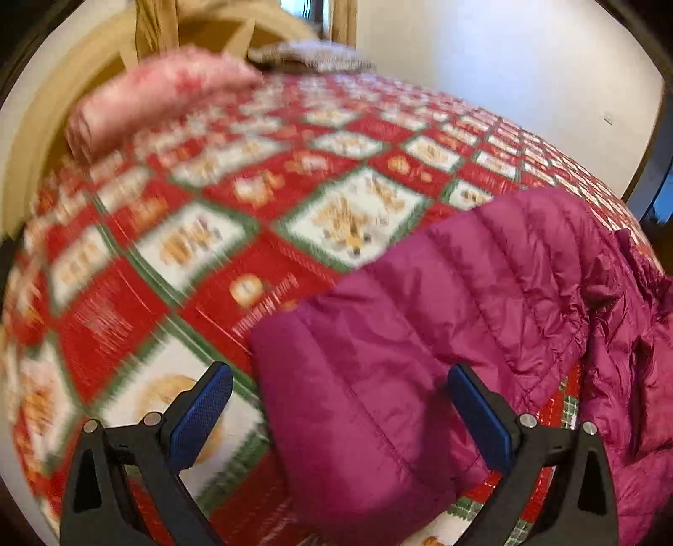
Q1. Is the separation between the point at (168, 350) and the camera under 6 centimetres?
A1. No.

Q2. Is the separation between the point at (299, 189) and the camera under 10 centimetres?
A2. No.

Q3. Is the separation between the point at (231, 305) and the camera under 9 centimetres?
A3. No.

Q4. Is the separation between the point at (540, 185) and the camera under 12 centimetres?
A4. No.

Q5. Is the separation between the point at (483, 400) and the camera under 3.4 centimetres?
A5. No.

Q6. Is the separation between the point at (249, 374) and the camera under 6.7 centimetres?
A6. No.

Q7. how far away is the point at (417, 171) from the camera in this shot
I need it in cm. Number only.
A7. 24.1

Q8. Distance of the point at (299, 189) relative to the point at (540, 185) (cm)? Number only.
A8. 38.6

